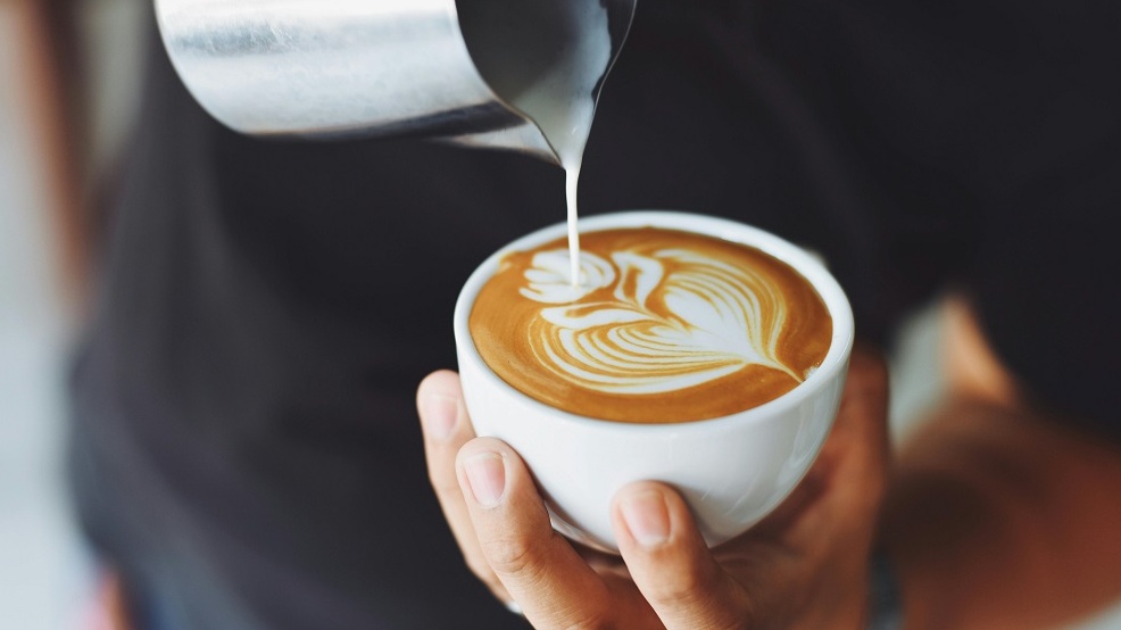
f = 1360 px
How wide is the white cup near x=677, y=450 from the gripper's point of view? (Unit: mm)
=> 91 millimeters
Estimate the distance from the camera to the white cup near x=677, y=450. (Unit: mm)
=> 329 millimeters
